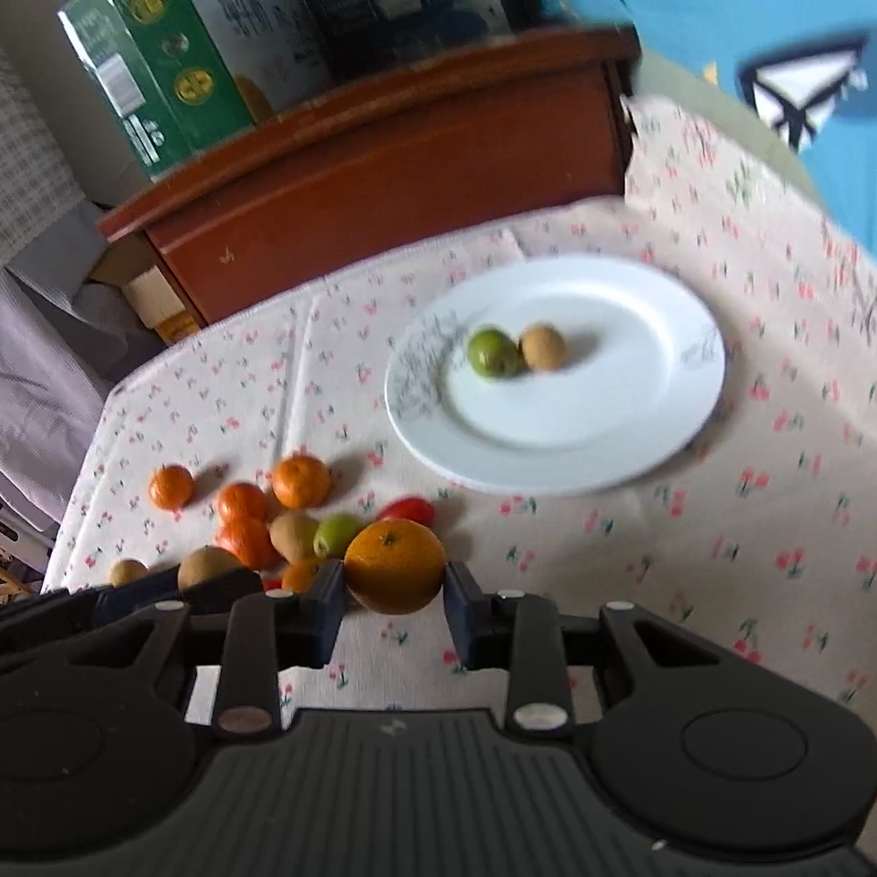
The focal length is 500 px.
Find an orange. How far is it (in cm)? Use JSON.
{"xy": [397, 561], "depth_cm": 13.4}
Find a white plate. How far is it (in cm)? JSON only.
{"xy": [636, 388], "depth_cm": 25.1}
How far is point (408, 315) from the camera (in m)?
0.37
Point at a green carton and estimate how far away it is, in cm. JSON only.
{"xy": [156, 68], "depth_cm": 27.3}
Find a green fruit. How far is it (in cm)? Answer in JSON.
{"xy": [490, 351], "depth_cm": 27.6}
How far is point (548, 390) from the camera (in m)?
0.27
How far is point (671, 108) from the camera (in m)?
0.25
